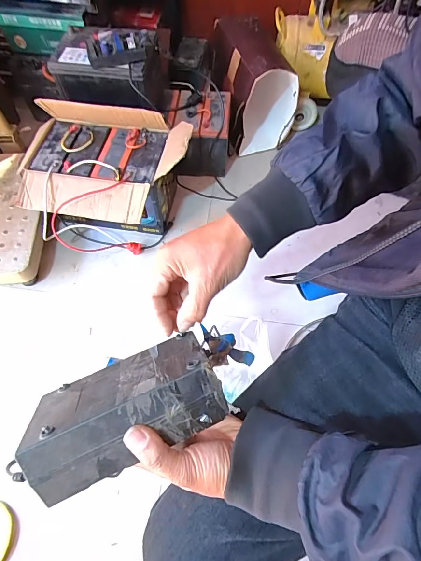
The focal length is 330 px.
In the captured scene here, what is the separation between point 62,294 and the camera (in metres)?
0.864

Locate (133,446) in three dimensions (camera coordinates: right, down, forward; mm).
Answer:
(-65, 141, 281)

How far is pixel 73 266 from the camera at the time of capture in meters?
0.890

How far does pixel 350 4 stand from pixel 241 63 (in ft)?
1.086

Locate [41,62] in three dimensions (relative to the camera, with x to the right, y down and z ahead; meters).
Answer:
(-0.488, -0.630, 0.958)

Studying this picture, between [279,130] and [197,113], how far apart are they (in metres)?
0.283

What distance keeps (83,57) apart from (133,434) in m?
0.832

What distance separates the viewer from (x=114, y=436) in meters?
0.290

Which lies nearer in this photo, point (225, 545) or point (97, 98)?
point (225, 545)

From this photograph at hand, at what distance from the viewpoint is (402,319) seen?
13.07 inches

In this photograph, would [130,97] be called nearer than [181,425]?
No

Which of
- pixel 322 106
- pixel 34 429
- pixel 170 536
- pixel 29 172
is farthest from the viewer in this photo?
pixel 322 106

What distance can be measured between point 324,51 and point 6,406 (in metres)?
1.267

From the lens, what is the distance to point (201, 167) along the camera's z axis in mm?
1000

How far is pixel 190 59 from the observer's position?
1.105 meters

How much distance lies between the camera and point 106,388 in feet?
1.069

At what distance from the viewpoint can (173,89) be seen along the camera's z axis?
977 millimetres

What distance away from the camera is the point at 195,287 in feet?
1.069

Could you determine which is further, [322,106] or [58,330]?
[322,106]

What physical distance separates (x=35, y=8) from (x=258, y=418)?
1.104m

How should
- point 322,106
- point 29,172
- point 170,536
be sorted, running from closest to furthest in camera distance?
1. point 170,536
2. point 29,172
3. point 322,106

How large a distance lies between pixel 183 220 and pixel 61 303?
404 mm

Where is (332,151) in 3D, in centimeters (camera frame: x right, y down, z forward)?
(11.4, -11.9, 30.8)
